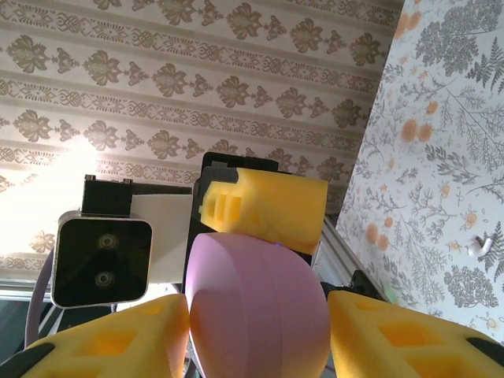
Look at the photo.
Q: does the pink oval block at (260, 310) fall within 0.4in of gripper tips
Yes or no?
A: No.
